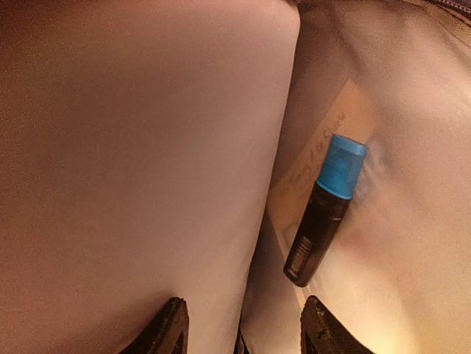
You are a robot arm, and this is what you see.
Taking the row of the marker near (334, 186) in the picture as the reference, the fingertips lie below it.
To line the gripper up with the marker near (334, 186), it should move 5.3 cm right and 2.7 cm up.
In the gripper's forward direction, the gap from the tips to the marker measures 6.0 cm.
